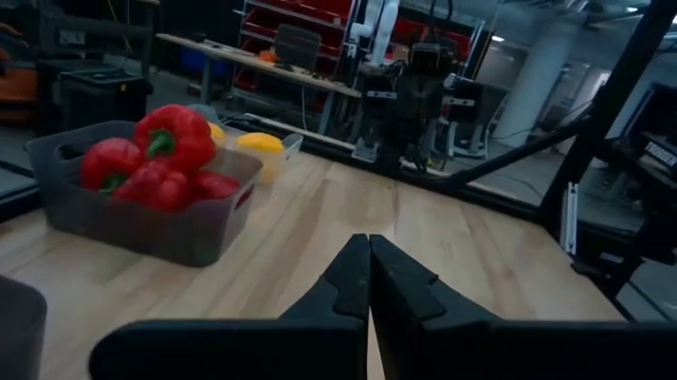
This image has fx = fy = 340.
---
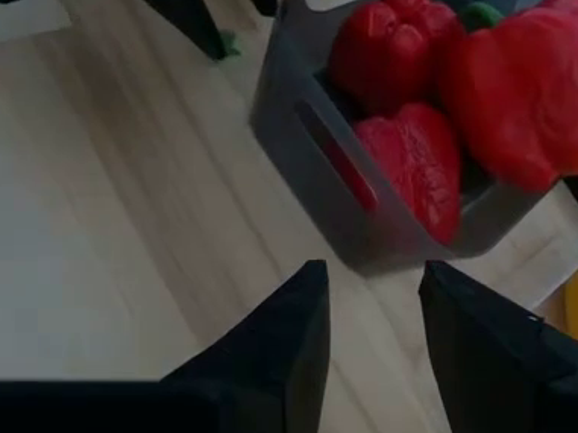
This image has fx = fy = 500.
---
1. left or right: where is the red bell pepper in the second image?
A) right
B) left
A) right
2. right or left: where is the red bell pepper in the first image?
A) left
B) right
A) left
